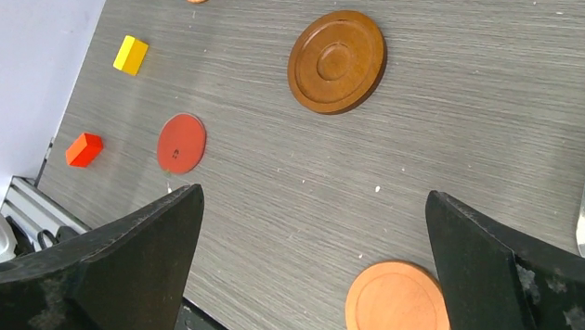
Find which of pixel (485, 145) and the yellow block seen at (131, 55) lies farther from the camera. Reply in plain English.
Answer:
Looks like the yellow block seen at (131, 55).
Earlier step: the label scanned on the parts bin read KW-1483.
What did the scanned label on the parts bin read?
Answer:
The label on the parts bin read KW-1483.
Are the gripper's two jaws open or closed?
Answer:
The gripper's two jaws are open, with a wide gap between them.
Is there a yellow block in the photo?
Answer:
Yes, there is a yellow block near the upper left.
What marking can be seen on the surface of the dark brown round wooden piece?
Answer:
It has a circular ring in its middle and a raised-looking rim around its edge.
